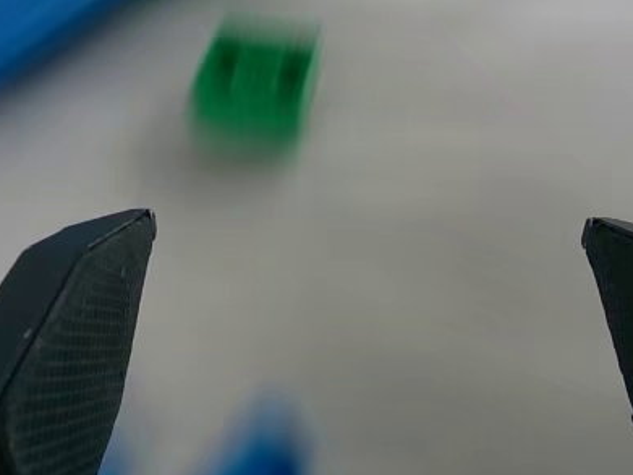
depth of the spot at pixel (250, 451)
13.4 cm
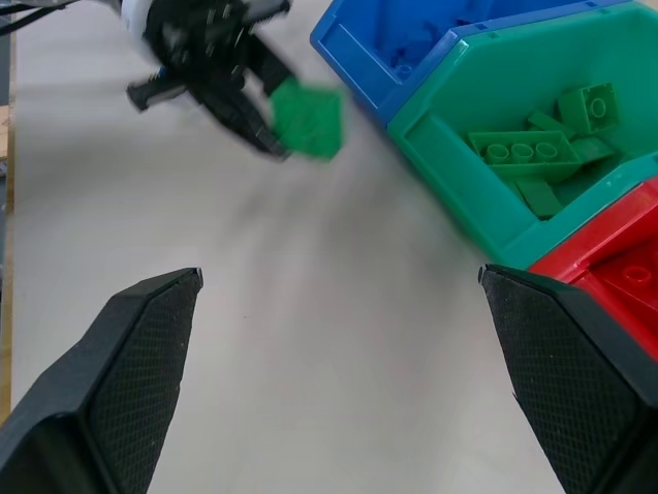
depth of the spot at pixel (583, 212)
17.5 cm
